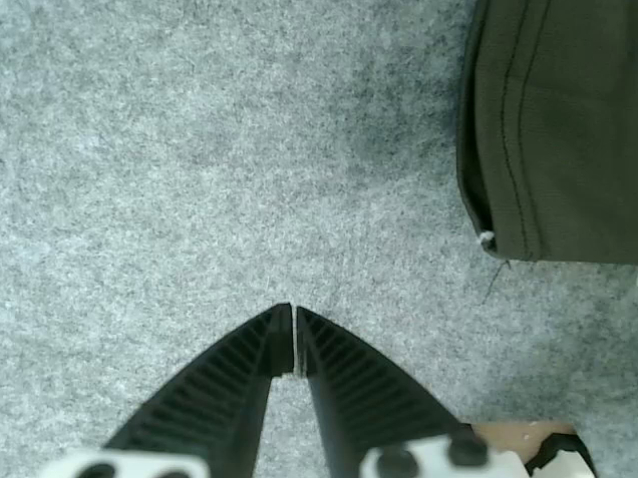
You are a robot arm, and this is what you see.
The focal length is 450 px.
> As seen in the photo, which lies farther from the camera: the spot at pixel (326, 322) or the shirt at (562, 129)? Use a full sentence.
As for the spot at pixel (326, 322) and the shirt at (562, 129), the farther away is the shirt at (562, 129).
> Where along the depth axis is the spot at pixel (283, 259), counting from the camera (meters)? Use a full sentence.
The range from the camera to the spot at pixel (283, 259) is 0.195 m.
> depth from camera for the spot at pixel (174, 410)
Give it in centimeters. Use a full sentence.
The distance from the camera to the spot at pixel (174, 410) is 8.9 cm.
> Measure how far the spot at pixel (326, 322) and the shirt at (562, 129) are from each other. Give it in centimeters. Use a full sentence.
A straight line from the spot at pixel (326, 322) to the shirt at (562, 129) would be 12.0 cm long.
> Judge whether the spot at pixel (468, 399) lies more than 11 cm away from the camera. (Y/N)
Y
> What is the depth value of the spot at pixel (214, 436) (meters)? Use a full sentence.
The spot at pixel (214, 436) sits 0.083 m from the camera.
